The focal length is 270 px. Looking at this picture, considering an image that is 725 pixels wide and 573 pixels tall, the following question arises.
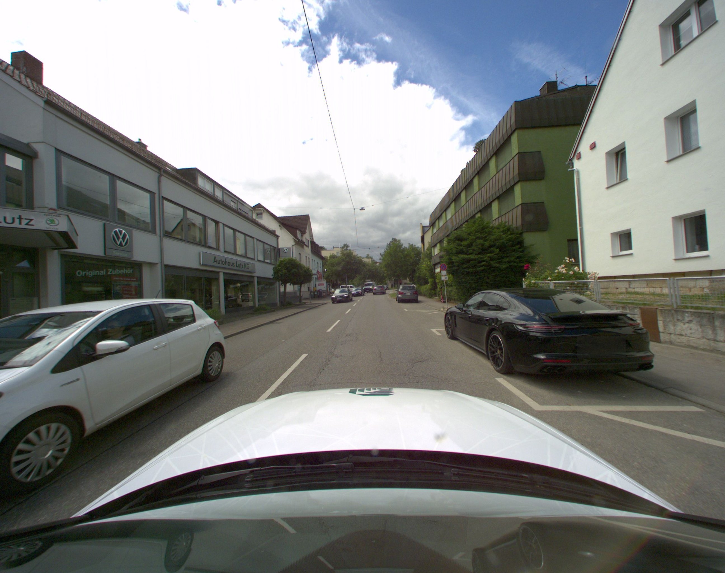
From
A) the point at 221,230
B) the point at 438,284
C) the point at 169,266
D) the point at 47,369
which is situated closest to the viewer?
the point at 47,369

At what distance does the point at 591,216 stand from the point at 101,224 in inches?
730

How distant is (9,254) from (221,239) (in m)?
10.5

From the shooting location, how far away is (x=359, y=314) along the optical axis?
1420 cm

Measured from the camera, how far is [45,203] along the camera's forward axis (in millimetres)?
8425

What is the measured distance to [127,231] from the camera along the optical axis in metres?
11.1

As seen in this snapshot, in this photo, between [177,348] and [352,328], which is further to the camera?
[352,328]

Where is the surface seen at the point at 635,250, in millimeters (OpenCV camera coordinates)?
(8665, -1106, 8760)

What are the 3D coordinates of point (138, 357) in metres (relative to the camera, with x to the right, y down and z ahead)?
(-2.73, 0.85, 3.24)

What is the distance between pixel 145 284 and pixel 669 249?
19.5 meters

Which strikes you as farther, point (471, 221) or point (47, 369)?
point (471, 221)

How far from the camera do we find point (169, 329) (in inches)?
152

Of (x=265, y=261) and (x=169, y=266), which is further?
(x=265, y=261)

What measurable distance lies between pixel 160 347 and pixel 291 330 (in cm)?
633

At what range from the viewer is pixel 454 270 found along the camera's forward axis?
642 inches

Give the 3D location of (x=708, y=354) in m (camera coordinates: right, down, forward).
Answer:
(5.93, 1.19, 4.71)

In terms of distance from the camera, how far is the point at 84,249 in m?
9.51

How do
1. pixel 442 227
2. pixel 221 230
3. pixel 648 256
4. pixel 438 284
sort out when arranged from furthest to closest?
pixel 442 227, pixel 438 284, pixel 221 230, pixel 648 256

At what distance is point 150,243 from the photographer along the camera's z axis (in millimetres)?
12359

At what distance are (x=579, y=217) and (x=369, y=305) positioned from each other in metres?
13.0

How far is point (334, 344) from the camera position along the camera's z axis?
23.2 feet

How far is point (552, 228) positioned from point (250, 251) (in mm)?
21941

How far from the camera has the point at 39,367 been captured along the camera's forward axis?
7.98 feet
